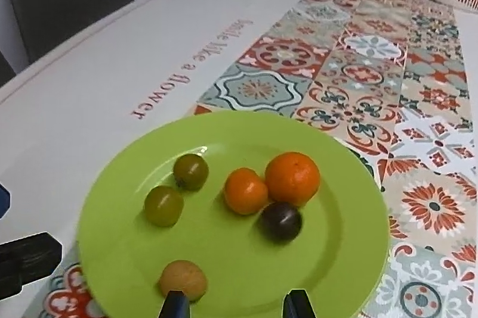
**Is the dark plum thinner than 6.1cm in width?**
Yes

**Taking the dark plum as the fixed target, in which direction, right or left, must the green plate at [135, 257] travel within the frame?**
Right

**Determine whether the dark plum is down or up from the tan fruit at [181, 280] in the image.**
Up

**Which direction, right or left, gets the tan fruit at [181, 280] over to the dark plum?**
Right

